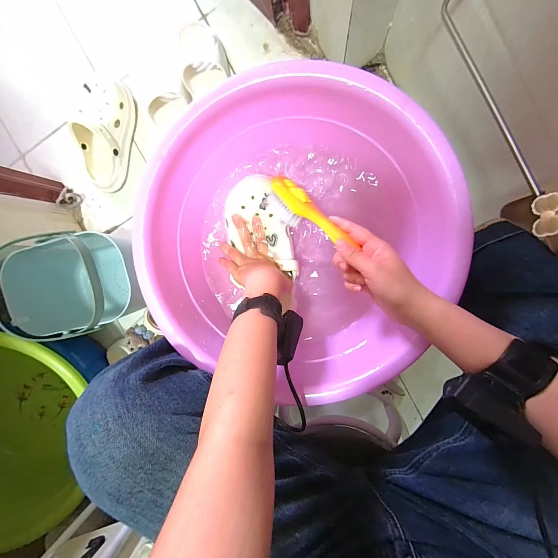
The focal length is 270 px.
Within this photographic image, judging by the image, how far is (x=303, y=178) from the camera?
0.45 metres

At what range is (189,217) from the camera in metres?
0.42

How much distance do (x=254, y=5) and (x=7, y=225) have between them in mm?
736

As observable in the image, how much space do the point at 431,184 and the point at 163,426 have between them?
15.72 inches

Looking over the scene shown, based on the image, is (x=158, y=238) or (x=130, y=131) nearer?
(x=158, y=238)

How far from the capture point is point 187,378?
0.32 metres

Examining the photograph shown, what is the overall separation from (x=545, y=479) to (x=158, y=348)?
449 millimetres

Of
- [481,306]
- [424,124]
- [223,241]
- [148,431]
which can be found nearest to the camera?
[148,431]

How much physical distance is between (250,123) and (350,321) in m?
0.34

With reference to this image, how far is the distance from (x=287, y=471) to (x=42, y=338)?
21.35 inches

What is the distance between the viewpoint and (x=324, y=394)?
1.133ft

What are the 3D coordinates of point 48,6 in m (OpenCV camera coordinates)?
(-0.587, -0.695, 0.681)

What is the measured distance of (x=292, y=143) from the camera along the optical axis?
42.3cm

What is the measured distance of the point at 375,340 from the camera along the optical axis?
1.250ft

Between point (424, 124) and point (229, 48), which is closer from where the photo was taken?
point (424, 124)

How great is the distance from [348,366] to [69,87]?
92.0 centimetres

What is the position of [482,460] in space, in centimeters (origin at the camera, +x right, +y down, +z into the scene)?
(24.0, 21.4, 31.3)

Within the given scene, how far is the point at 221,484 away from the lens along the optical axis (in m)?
0.18

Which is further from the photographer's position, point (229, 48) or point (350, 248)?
point (229, 48)

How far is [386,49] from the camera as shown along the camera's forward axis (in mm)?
558

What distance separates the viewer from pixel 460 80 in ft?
1.40

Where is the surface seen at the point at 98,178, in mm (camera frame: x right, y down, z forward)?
(-460, -258, 681)

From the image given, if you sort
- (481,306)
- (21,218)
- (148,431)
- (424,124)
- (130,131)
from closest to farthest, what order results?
(148,431)
(424,124)
(481,306)
(21,218)
(130,131)
